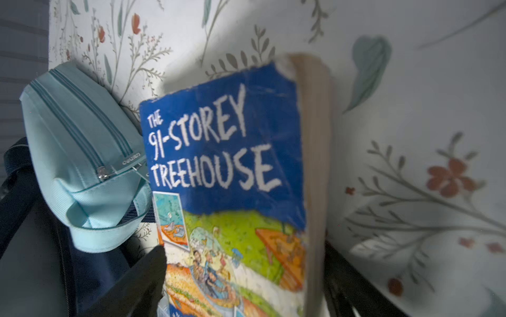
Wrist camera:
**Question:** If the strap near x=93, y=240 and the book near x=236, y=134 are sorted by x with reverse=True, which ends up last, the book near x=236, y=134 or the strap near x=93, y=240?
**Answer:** The strap.

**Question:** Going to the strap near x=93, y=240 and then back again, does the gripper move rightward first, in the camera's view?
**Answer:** No.

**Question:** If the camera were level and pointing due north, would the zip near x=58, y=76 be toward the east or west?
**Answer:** West.

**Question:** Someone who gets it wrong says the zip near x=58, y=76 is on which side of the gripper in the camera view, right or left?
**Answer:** Right.

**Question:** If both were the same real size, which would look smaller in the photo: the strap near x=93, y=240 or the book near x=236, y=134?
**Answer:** The strap.

